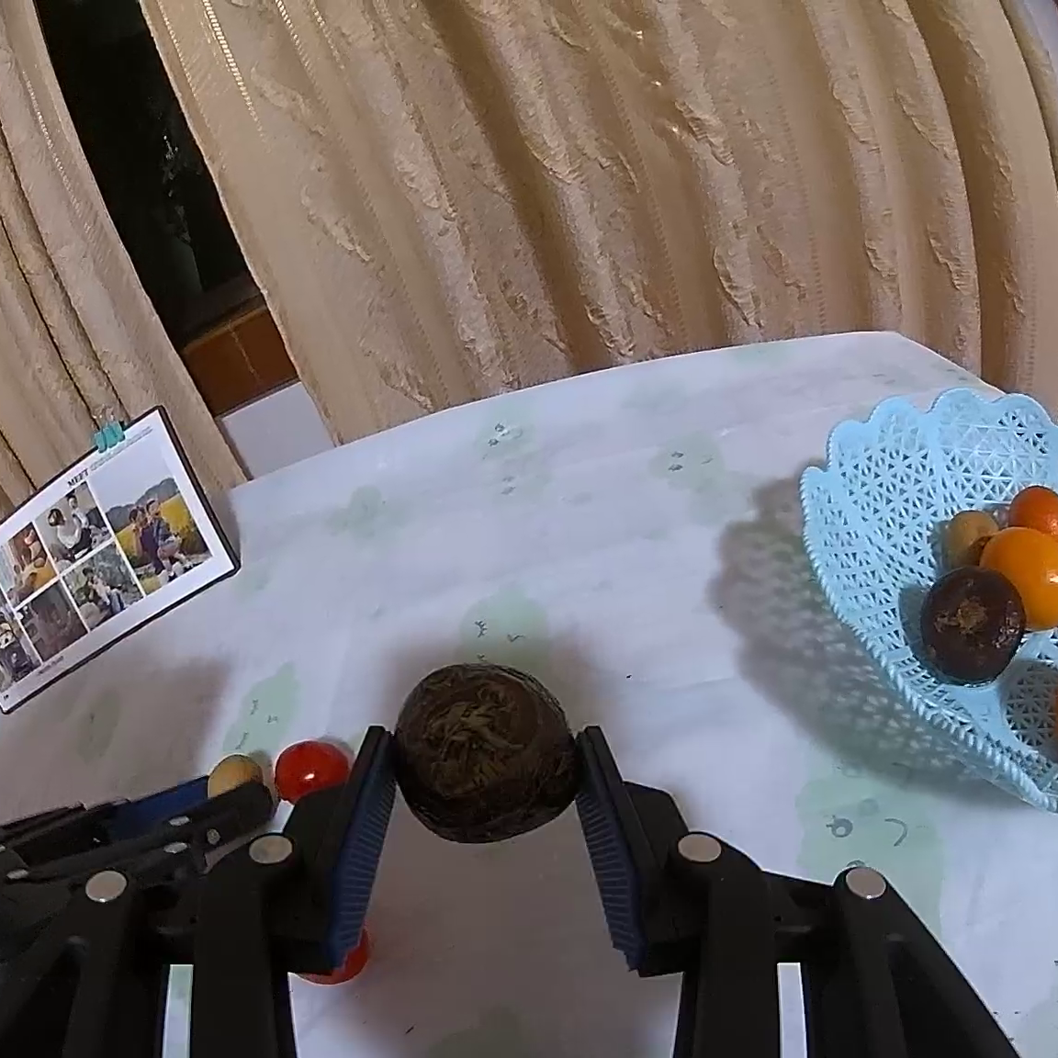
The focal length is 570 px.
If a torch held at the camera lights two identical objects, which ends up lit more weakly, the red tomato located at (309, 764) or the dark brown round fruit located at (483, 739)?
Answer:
the red tomato
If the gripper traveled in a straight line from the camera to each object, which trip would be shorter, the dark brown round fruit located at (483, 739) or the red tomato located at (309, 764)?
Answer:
the dark brown round fruit
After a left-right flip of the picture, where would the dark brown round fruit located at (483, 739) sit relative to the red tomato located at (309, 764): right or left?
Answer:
left
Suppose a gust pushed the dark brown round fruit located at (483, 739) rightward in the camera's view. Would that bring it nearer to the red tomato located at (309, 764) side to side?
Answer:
no
